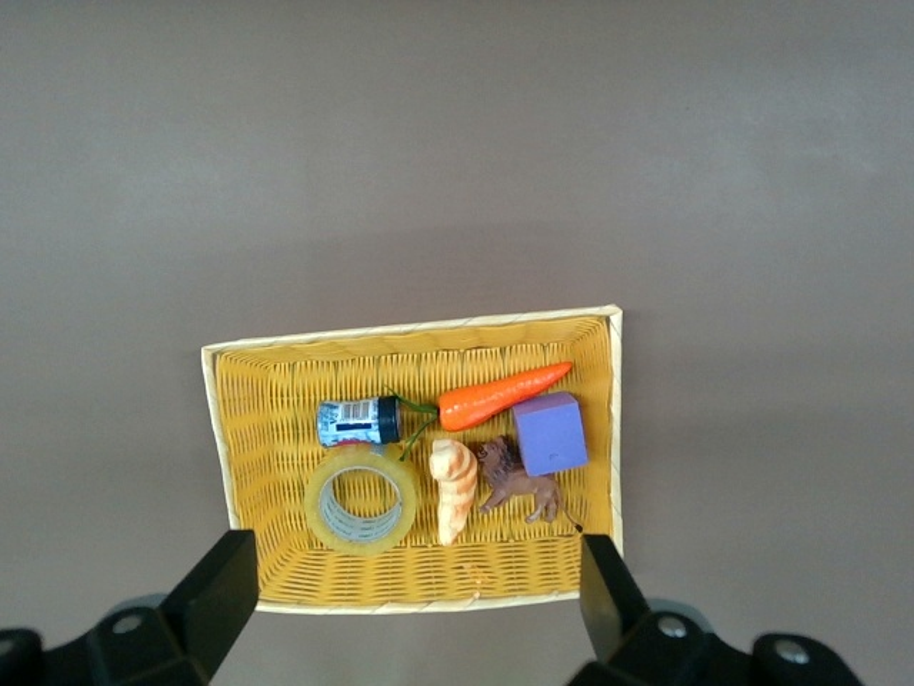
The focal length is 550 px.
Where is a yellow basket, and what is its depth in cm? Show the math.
Location: (267, 385)
Edges: (410, 325), (436, 611)
Apparent size = sqrt((436 - 410)^2 + (611 - 325)^2) = 287 px
Physical size ≈ 28.7 cm
Depth = focal length * physical size / apparent size = 550 * 28.7 / 287 = 55.0 cm
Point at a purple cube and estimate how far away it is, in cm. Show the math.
Location: (547, 420)
Edges: (543, 395), (556, 471)
Apparent size = sqrt((556 - 543)^2 + (471 - 395)^2) = 77 px
Physical size ≈ 7.4 cm
Depth = focal length * physical size / apparent size = 550 * 7.4 / 77 = 52.9 cm
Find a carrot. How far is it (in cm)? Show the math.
Location: (467, 406)
Edges: (439, 414), (549, 386)
Apparent size = sqrt((549 - 439)^2 + (414 - 386)^2) = 114 px
Physical size ≈ 11.5 cm
Depth = focal length * physical size / apparent size = 550 * 11.5 / 114 = 55.5 cm
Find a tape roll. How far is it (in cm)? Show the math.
Location: (353, 535)
Edges: (304, 499), (416, 499)
Apparent size = 416 - 304 = 112 px
Physical size ≈ 11.0 cm
Depth = focal length * physical size / apparent size = 550 * 11.0 / 112 = 54.0 cm
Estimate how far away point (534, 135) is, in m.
0.533
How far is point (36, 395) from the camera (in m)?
0.579
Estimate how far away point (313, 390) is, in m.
0.575
